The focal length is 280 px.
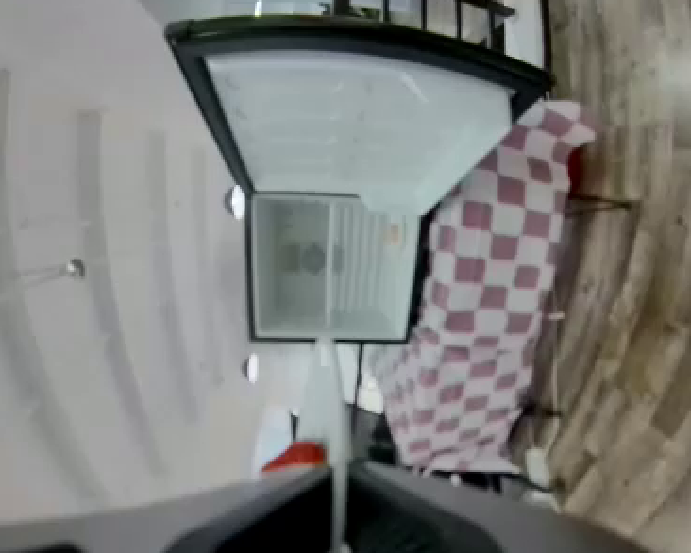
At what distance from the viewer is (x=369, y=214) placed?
912 millimetres

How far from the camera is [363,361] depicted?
150.2 centimetres

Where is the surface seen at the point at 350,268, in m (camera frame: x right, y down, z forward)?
(0.016, -0.026, 0.943)

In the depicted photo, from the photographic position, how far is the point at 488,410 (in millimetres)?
785

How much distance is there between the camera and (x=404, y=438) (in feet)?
2.685

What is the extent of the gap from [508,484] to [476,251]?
1.194 metres

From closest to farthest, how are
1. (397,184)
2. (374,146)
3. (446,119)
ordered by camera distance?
(446,119), (374,146), (397,184)

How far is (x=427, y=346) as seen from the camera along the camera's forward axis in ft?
2.378

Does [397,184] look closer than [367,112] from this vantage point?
No

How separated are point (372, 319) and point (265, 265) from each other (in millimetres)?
372

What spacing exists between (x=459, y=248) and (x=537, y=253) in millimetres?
234

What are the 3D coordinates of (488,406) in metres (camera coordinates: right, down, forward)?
(0.454, 0.394, 0.780)

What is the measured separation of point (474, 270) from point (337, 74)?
0.518m

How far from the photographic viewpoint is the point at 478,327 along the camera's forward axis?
27.26 inches

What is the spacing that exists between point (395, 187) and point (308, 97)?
299 millimetres

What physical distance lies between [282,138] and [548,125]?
61.1 centimetres

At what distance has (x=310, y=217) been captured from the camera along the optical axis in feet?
2.927

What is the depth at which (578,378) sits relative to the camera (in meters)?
0.920

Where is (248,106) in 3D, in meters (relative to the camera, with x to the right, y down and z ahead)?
(-0.133, -0.244, 0.373)

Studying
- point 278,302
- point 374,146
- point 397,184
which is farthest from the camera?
point 278,302

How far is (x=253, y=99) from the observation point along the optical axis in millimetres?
358

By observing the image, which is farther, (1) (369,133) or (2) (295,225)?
(2) (295,225)

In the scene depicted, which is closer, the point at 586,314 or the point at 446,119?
the point at 446,119
